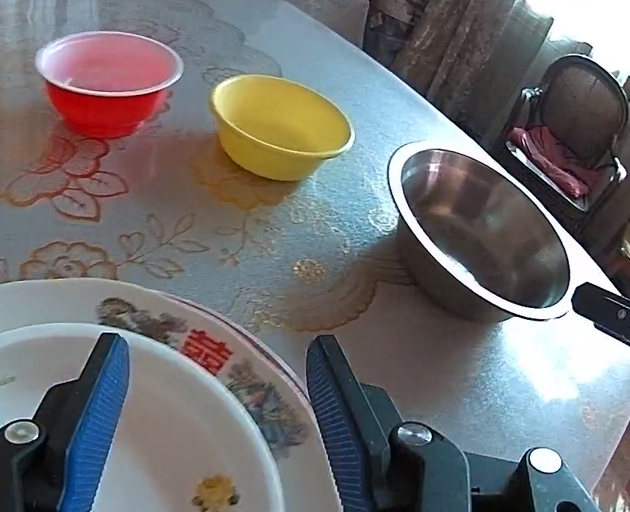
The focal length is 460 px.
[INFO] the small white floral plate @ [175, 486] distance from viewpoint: 6.8 inches
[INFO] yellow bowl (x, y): [280, 125]
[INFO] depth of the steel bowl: 14.9 inches
